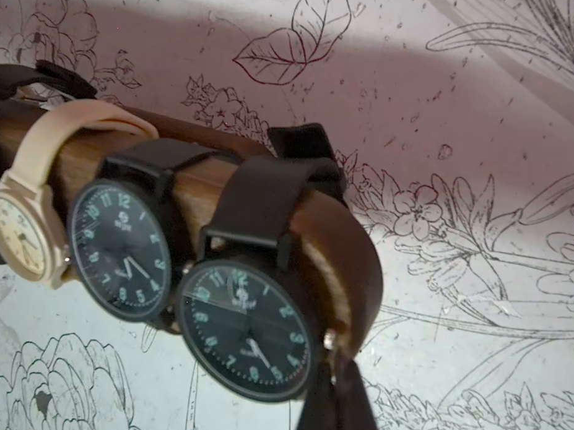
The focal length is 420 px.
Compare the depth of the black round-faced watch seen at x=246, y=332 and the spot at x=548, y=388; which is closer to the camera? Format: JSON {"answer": "black round-faced watch seen at x=246, y=332"}
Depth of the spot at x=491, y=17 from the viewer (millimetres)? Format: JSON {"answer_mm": 152}
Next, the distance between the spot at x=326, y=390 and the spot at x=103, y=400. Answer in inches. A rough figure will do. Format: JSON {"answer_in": 9}
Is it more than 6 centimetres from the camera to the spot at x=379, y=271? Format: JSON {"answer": true}
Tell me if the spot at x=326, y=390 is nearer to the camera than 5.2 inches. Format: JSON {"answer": true}
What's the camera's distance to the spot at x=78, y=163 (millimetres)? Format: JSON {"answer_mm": 137}
